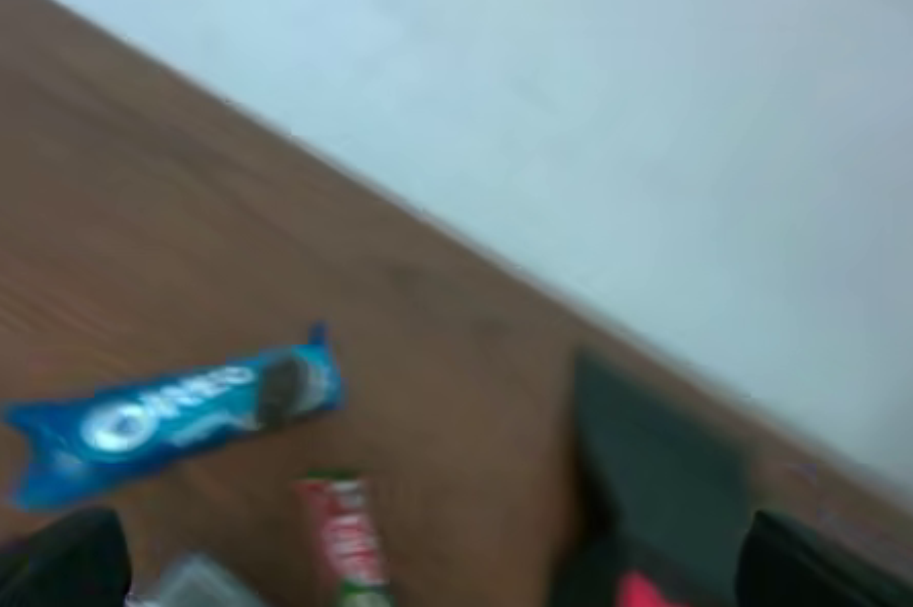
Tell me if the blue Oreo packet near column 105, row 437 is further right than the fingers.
nope
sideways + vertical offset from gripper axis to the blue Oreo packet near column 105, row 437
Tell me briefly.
You'd move 0.157 meters to the left and 0.126 meters down.
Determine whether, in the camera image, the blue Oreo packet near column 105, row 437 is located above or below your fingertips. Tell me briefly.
In the camera image, the blue Oreo packet near column 105, row 437 is above the fingertips.
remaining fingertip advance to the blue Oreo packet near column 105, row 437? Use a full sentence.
The axial distance from the jaws to the blue Oreo packet near column 105, row 437 is 0.191 meters.
